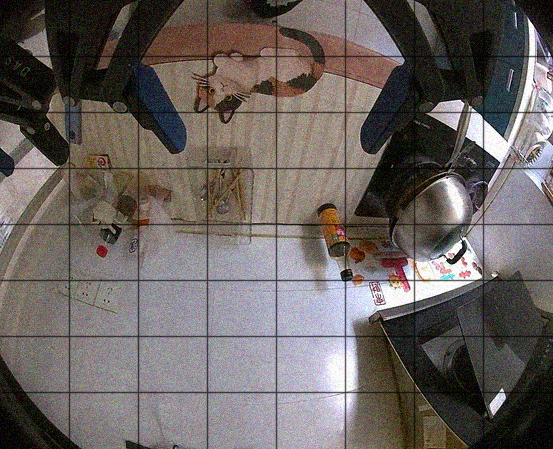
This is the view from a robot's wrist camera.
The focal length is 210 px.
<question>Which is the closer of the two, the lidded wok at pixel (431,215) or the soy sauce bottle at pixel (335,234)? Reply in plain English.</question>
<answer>Pretty sure it's the lidded wok.</answer>
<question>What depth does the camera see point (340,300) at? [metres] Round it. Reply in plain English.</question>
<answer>About 0.54 m from the camera.</answer>
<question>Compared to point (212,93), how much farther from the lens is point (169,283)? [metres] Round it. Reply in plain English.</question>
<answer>I'd say 0.10 m.</answer>
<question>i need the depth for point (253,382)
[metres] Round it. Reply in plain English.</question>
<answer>Roughly 0.36 m from the viewpoint.</answer>
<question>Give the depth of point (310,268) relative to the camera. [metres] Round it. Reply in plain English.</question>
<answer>0.60 m, roughly.</answer>
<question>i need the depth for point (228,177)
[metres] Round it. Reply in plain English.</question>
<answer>Close to 0.55 m.</answer>
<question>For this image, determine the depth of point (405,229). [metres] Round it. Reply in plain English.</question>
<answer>About 0.49 m.</answer>
